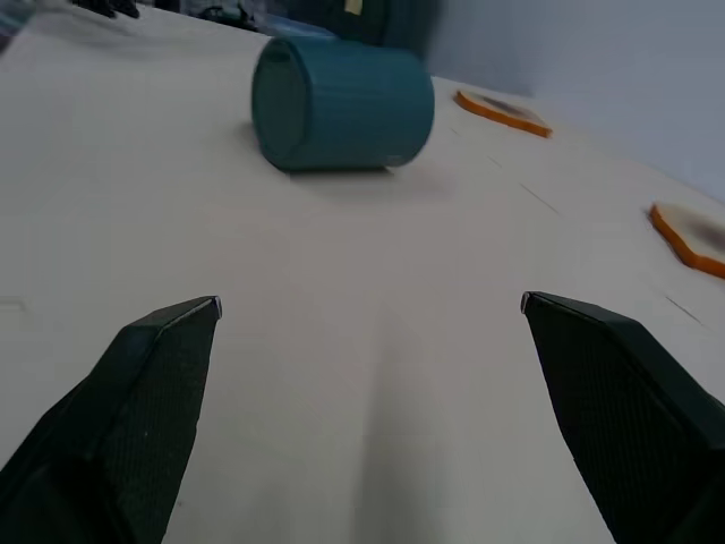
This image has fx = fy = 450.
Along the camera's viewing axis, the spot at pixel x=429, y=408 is 16 cm out.
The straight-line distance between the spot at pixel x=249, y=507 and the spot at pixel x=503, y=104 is 70 cm.
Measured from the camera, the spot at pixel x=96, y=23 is 46 cm away.
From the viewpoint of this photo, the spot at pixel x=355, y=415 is 15 cm away.
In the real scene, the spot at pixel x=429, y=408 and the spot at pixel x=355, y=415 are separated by 3 cm, point to point.
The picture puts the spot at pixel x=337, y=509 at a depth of 12 cm.
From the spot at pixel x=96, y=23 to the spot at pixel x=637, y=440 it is 58 cm.
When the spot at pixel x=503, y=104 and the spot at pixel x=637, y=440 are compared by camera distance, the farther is the spot at pixel x=503, y=104.
